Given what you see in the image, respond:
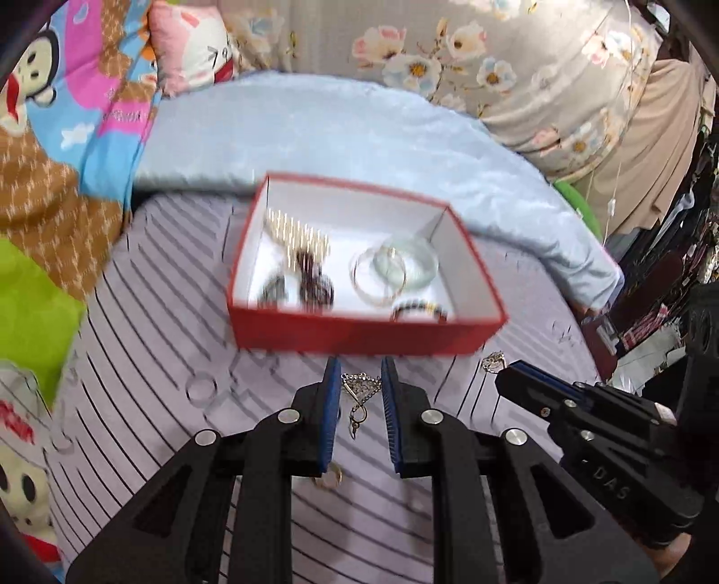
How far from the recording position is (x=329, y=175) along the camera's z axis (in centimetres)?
35.9

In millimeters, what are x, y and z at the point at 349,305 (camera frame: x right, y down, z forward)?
(-10, 13, 270)

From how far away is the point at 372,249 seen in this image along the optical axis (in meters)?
0.334

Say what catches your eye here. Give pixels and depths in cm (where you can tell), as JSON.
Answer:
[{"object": "light blue quilt", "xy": [342, 130], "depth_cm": 49.2}, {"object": "red box", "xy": [360, 335], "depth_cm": 20.4}, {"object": "pearl comb", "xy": [299, 234], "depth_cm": 28.3}, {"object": "silver pendant chain", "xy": [357, 389]}, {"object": "pale green bangle", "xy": [411, 263]}, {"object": "small ring", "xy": [329, 479]}]

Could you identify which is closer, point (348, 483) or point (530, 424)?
point (348, 483)

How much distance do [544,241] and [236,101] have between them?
0.758 m

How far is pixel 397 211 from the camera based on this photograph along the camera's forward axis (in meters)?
0.337

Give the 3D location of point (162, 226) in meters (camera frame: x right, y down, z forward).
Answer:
(-0.239, -0.080, 0.267)

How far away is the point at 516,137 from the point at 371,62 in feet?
2.246

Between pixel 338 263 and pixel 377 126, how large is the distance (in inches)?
18.46

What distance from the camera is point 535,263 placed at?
0.444 m

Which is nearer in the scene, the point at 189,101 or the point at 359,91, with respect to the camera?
the point at 189,101

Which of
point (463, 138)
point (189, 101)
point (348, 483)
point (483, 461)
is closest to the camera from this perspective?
point (483, 461)

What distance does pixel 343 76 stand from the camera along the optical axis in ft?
2.688

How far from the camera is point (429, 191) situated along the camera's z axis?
40.2 cm

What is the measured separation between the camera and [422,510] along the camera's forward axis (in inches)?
6.40

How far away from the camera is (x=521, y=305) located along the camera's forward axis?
0.344 meters

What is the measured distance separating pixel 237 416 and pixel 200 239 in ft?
0.651
